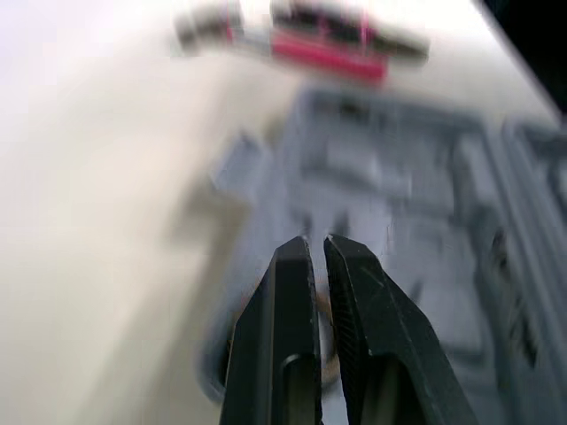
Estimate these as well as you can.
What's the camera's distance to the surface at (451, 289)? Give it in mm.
147
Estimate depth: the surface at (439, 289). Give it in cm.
14.7
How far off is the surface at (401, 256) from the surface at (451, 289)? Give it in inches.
1.0
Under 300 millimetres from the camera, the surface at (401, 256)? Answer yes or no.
yes
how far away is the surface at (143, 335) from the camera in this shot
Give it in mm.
128
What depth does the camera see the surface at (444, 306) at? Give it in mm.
142
